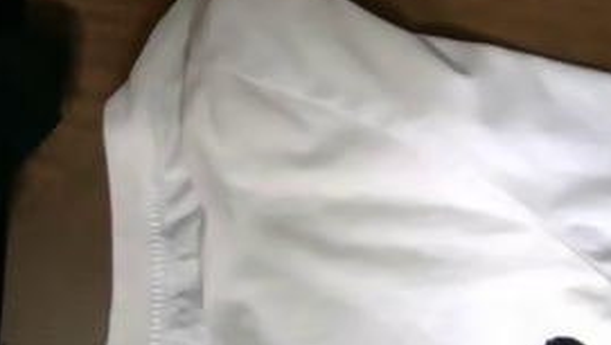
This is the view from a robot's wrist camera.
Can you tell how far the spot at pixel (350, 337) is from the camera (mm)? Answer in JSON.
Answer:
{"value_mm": 292}
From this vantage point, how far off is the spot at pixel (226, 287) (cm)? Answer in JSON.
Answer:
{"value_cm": 28.7}
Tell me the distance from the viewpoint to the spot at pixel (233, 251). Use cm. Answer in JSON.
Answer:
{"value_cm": 28.8}
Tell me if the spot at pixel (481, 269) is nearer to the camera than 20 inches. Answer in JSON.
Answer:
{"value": true}
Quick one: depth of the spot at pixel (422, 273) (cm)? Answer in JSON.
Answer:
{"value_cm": 29.7}
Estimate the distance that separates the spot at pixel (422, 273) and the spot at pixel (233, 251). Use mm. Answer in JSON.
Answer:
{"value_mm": 76}
